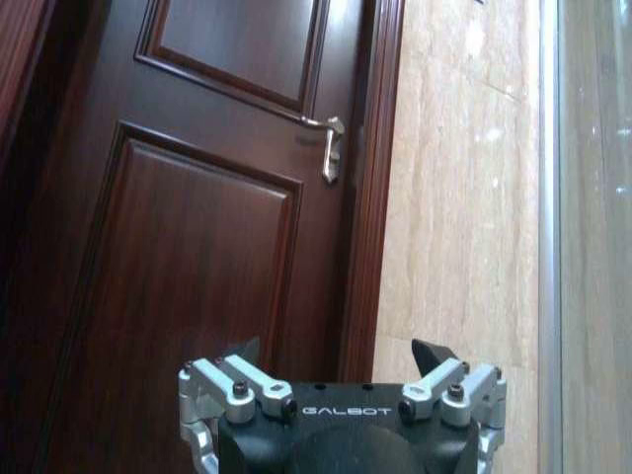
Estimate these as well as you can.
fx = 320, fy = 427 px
Is point (x=497, y=66) or point (x=372, y=246) the nearer one?
A: point (x=372, y=246)
B: point (x=497, y=66)

A

Is point (x=84, y=340) or point (x=447, y=291) the nearer one?
A: point (x=84, y=340)
B: point (x=447, y=291)

A

Is point (x=29, y=444) or point (x=490, y=163) the nearer one?
A: point (x=29, y=444)
B: point (x=490, y=163)

A

distance from camera to point (x=345, y=204)?
A: 1498mm
B: 2670mm
C: 472mm
D: 841mm

D

